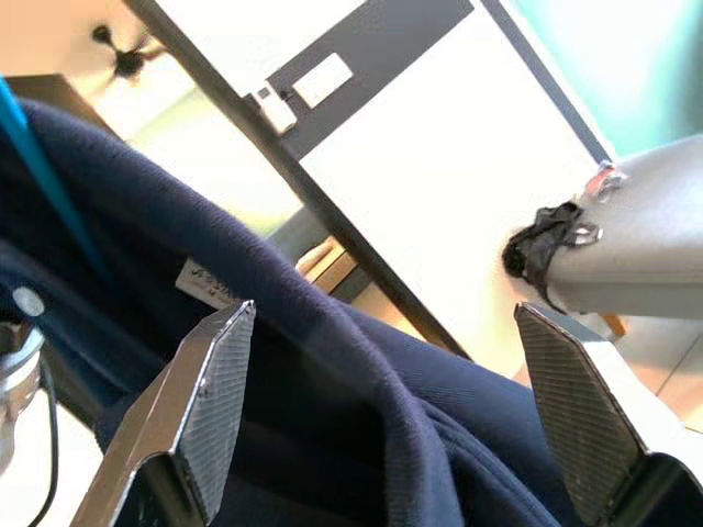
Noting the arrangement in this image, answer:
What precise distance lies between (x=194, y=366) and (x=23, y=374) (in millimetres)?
221

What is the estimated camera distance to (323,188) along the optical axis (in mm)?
1156

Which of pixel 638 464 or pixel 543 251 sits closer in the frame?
pixel 638 464

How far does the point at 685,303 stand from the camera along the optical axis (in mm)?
912

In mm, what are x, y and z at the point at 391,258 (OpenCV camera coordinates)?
(107, 8, 1205)

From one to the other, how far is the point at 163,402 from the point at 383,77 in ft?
4.050

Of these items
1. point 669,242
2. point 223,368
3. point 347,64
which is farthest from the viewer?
point 347,64

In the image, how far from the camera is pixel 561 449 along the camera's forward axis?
3.39 inches

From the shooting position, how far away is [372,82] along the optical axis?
118.7 cm

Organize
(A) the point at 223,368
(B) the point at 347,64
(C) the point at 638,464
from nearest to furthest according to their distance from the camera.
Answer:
(C) the point at 638,464
(A) the point at 223,368
(B) the point at 347,64

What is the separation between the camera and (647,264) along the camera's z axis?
90.2 cm

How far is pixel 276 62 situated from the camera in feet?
3.677

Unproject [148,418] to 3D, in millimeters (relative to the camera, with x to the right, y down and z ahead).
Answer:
(-33, 26, 71)

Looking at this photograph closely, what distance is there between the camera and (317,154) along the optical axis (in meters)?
1.148

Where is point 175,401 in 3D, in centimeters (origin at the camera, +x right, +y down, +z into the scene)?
(-2.9, 2.4, 7.3)

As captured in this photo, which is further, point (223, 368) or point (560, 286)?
point (560, 286)

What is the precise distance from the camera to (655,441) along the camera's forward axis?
2.56 inches

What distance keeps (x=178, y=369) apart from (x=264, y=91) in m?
1.119

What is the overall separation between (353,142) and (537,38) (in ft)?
2.215

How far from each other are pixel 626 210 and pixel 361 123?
0.682 m

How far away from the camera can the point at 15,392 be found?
0.783 feet

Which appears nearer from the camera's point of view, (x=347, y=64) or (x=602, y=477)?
(x=602, y=477)

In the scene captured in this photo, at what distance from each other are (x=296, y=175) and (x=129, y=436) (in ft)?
3.605
